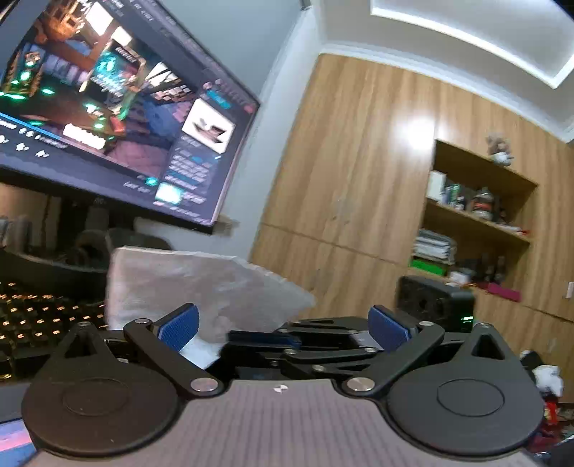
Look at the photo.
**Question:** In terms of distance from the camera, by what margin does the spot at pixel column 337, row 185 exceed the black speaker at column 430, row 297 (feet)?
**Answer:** 4.1 ft

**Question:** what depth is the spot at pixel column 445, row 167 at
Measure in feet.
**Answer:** 5.0 ft

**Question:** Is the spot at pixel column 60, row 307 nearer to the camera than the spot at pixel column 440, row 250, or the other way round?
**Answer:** the spot at pixel column 60, row 307

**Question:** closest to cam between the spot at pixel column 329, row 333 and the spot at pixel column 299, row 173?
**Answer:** the spot at pixel column 329, row 333

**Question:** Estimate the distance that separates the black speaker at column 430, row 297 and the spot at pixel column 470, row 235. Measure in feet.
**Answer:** 5.5 ft

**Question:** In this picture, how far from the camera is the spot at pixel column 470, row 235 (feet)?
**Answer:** 4.8 ft

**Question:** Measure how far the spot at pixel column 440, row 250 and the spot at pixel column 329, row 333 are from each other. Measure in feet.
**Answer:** 4.5 ft

